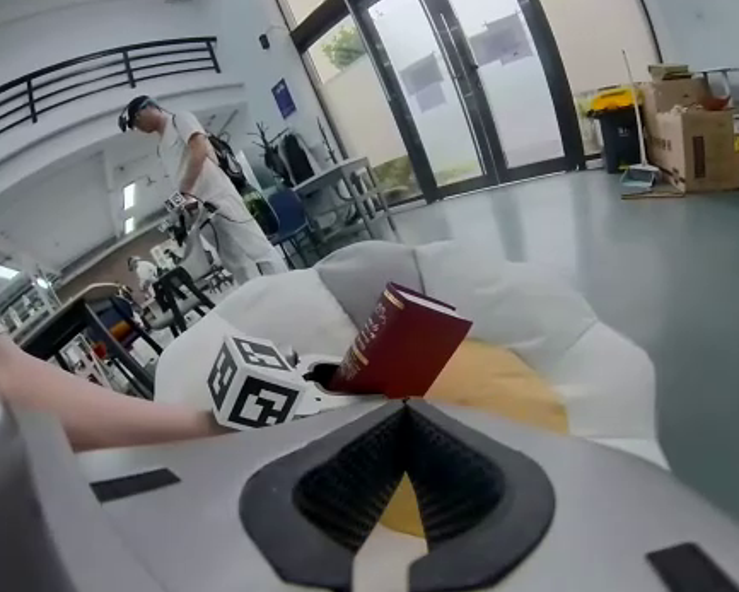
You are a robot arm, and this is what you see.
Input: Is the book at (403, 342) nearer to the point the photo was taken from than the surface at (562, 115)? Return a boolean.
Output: true
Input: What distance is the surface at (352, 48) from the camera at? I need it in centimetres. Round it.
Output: approx. 223 cm
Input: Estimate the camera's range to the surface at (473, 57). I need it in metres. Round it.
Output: approx. 1.71 m
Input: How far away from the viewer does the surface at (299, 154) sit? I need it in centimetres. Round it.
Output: approx. 281 cm
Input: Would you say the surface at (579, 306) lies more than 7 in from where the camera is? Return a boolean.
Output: true
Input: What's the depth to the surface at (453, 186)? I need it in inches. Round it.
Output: approx. 105 in
